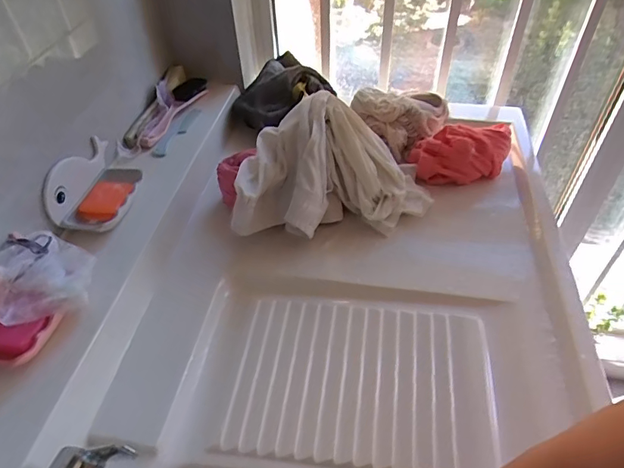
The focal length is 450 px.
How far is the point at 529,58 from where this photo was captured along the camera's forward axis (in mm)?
915

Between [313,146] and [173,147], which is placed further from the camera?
[173,147]

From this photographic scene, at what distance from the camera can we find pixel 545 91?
0.96 m

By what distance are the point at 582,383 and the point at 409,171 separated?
38.1 centimetres

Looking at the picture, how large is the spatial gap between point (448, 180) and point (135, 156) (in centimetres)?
51.2

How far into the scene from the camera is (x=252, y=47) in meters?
0.96

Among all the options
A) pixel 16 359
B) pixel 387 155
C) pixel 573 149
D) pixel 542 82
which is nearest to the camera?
pixel 16 359

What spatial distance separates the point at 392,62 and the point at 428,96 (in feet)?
1.03

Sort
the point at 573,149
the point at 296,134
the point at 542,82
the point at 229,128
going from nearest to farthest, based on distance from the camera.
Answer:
1. the point at 296,134
2. the point at 229,128
3. the point at 542,82
4. the point at 573,149

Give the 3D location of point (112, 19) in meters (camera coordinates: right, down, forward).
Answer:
(-0.322, -0.346, 0.729)

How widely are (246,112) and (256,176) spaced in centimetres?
27.2

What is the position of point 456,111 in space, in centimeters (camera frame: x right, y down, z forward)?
(27.9, -23.5, 86.9)

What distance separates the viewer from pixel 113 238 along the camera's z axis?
0.61 metres

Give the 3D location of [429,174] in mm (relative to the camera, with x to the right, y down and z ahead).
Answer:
(187, -95, 723)

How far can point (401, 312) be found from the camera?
1.917 ft

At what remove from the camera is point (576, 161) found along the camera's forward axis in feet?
3.54

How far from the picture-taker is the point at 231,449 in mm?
489

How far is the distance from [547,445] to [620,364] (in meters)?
1.35

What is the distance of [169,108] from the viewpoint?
2.726 feet

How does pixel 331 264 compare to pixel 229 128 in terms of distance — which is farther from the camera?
pixel 229 128

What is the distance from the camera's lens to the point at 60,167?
0.60m

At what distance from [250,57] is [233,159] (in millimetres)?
371

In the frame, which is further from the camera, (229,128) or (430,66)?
(430,66)
